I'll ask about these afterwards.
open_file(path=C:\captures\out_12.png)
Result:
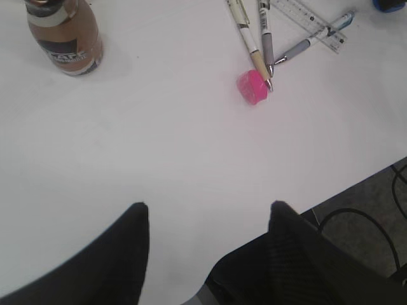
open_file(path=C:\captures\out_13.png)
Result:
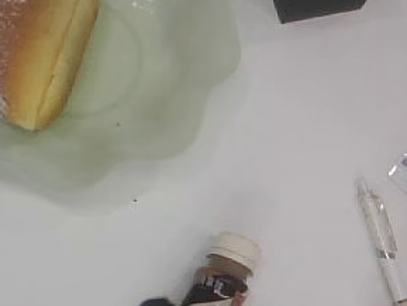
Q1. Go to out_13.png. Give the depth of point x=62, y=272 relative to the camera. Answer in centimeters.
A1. 47.1

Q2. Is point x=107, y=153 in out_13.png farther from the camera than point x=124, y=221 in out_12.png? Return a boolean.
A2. True

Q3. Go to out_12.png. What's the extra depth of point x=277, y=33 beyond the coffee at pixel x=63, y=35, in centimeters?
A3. 14.5

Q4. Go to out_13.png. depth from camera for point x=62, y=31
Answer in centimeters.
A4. 45.9

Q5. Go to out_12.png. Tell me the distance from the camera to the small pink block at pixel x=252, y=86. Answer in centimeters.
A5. 36.0

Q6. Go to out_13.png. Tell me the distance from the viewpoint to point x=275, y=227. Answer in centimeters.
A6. 49.6

